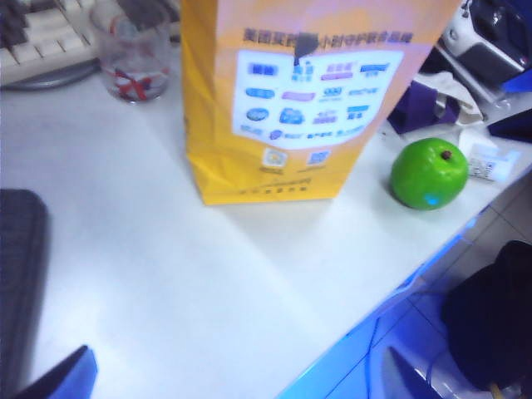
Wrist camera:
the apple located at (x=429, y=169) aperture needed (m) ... 0.074
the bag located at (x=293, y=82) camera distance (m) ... 0.254
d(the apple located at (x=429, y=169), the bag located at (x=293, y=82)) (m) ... 0.217
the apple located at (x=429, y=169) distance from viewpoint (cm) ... 40.1
